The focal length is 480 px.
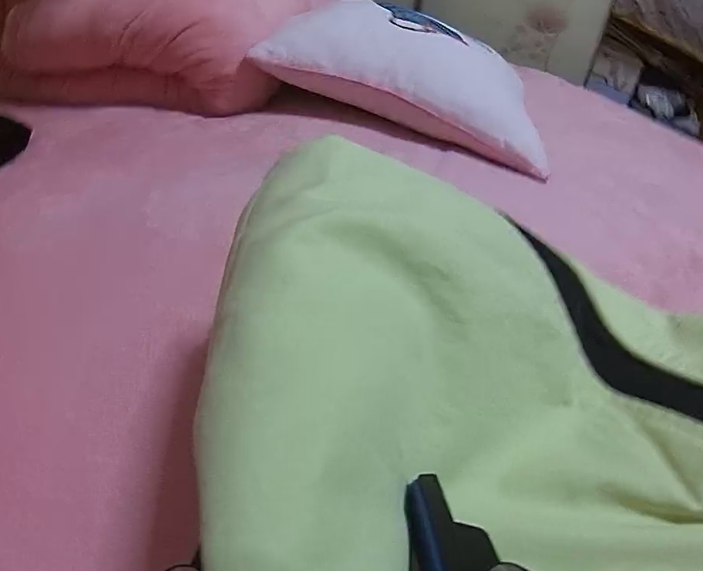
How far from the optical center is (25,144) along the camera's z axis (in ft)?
1.848

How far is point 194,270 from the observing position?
16.16 inches

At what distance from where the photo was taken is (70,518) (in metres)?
0.230

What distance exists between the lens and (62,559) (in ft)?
0.687

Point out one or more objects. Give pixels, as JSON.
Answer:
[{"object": "folded pink quilt", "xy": [130, 1]}, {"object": "black band", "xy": [693, 402]}, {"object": "white pillow", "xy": [408, 71]}, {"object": "pale green garment", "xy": [361, 364]}]

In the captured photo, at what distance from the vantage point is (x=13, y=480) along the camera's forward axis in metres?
0.239

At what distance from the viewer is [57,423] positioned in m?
0.277
